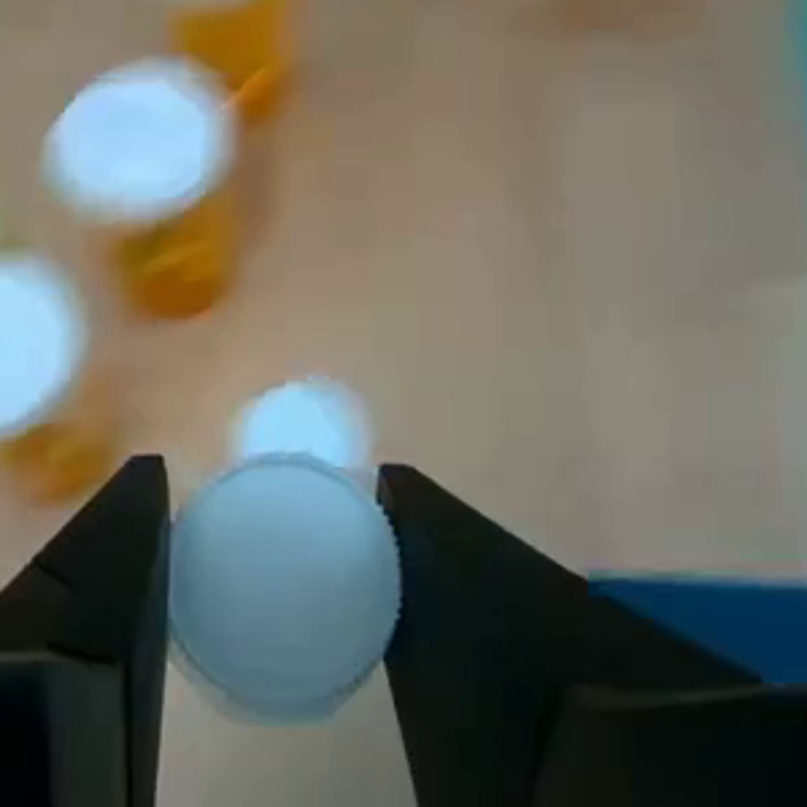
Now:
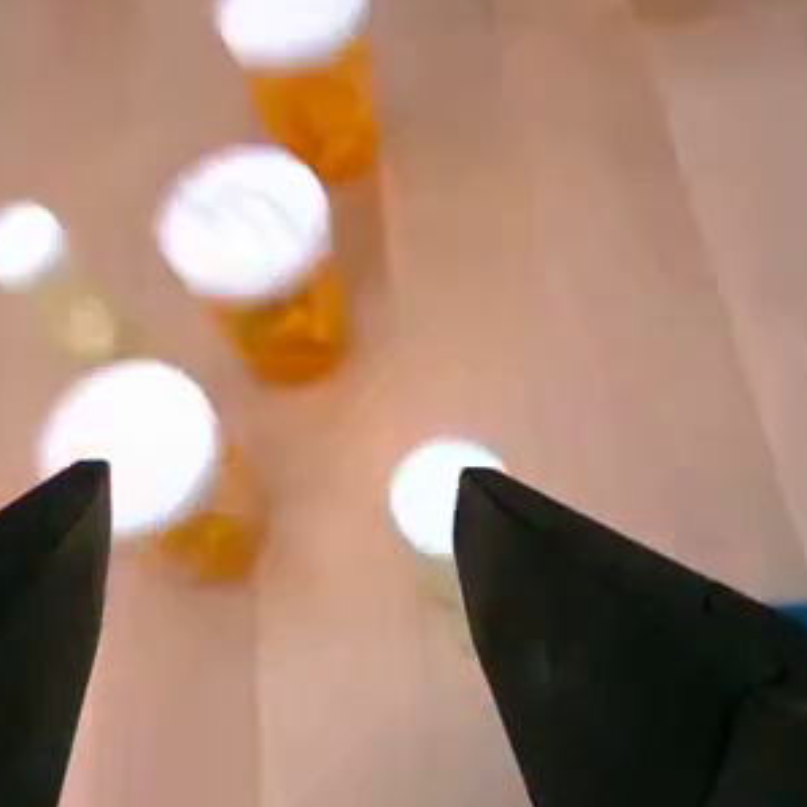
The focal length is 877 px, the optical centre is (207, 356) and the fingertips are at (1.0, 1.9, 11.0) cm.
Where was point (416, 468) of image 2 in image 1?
[268, 410]
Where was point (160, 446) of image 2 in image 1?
[17, 357]
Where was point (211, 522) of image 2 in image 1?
[54, 438]
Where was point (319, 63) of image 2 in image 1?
[237, 0]
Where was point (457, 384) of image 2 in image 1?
[321, 337]
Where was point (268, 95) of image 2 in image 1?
[184, 22]
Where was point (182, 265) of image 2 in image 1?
[73, 180]
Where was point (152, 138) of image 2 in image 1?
[65, 40]
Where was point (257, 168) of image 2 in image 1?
[160, 96]
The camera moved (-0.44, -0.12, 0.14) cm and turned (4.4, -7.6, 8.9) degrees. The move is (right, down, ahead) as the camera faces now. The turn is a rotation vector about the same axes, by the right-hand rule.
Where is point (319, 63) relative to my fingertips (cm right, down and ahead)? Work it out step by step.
Match in image 1: (237, 0)
Lens distortion: small, but the shift is too small to rely on once the turn is undone
Depth ≈ 25.5 cm
Right of the camera = (x - centre x) · depth / focal length = (319 - 207) · 25.5 / 877 = 3.3 cm
Down from the camera = (y - centre y) · depth / focal length = (63 - 356) · 25.5 / 877 = -8.5 cm
Offset = (right, down, depth) - fingertips = (3.3, -8.5, 25.5) - (1.0, 1.9, 11.0) = (2.3, -10.4, 14.5) cm
Would closing now pinch that exact spot? no
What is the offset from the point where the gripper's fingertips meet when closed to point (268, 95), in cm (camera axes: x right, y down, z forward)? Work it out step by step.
Match in image 1: (184, 22)
Lens distortion: small, but the shift is too small to rely on once the turn is undone
Depth ≈ 27.2 cm
Right of the camera = (x - centre x) · depth / focal length = (268 - 207) · 27.2 / 877 = 1.9 cm
Down from the camera = (y - centre y) · depth / focal length = (95 - 356) · 27.2 / 877 = -8.1 cm
Offset = (right, down, depth) - fingertips = (1.9, -8.1, 27.2) - (1.0, 1.9, 11.0) = (0.9, -10.0, 16.2) cm
Would closing now pinch that exact spot? no
